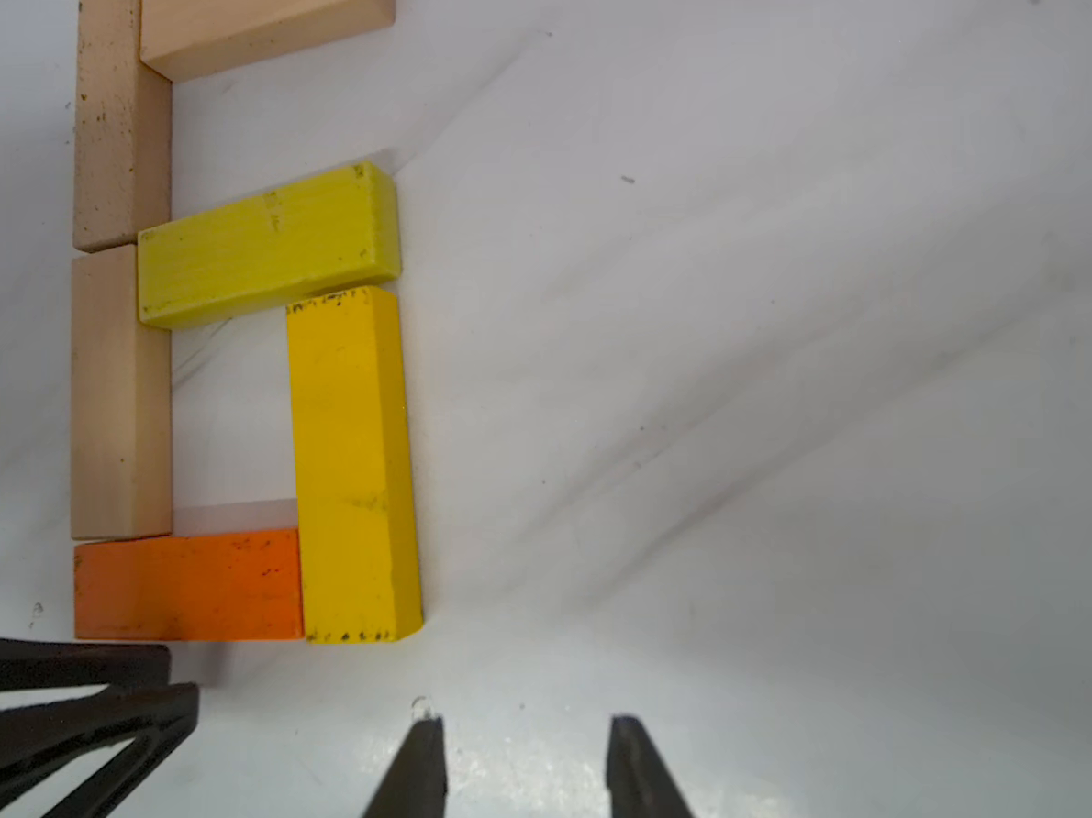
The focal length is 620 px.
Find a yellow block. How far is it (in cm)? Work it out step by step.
Pixel: (348, 379)
Edge pixels: (295, 469), (410, 461)
Apparent span = sqrt((410 - 295)^2 + (469 - 461)^2) = 115 px
True span: about 3.3 cm
Distance from the camera = focal length * true span / apparent span = 620 * 3.3 / 115 = 17.8 cm
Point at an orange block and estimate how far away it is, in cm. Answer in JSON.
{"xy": [219, 585], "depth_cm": 18.3}
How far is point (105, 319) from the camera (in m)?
0.20
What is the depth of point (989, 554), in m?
0.13
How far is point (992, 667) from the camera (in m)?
0.13
